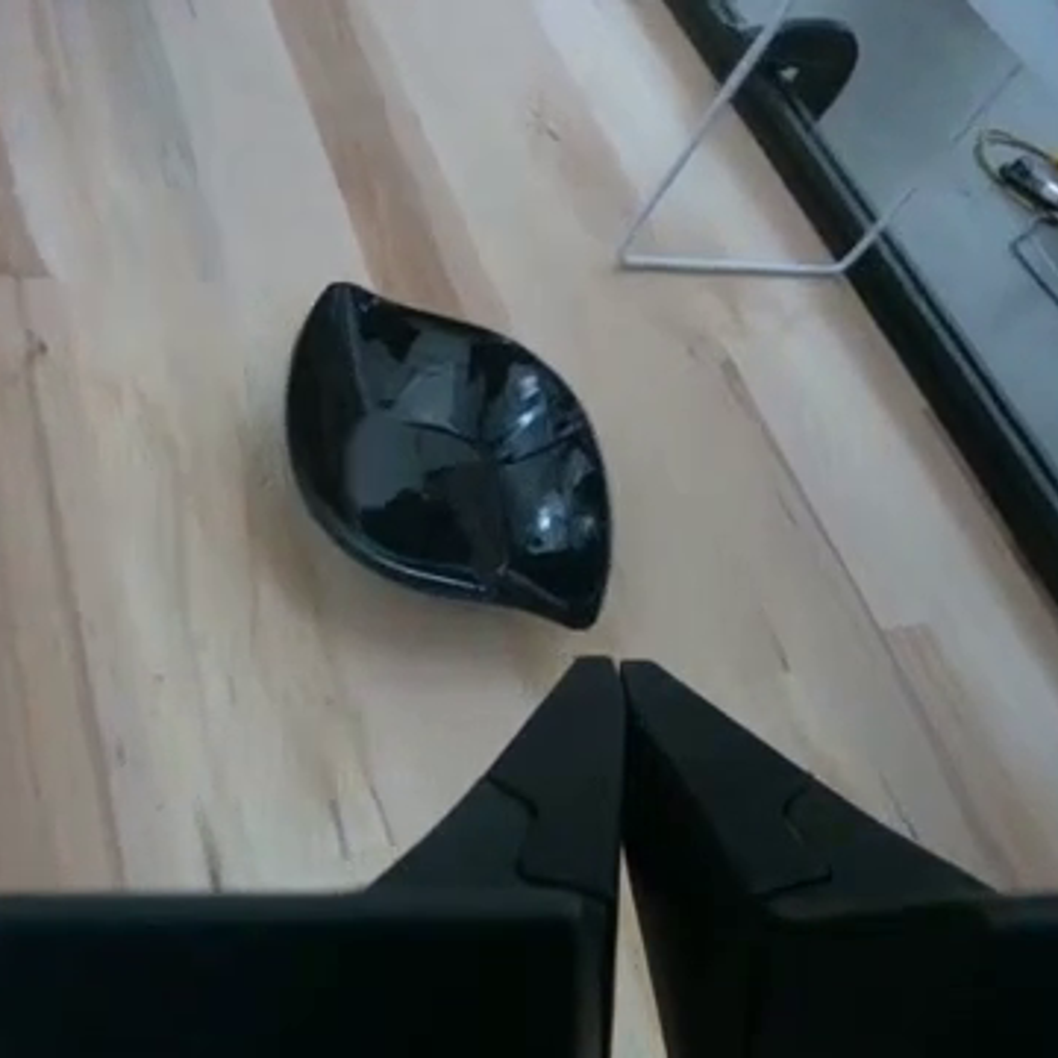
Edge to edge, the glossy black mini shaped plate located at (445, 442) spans 8.2 centimeters.
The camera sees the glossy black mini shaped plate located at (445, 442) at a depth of 24.4 centimeters.
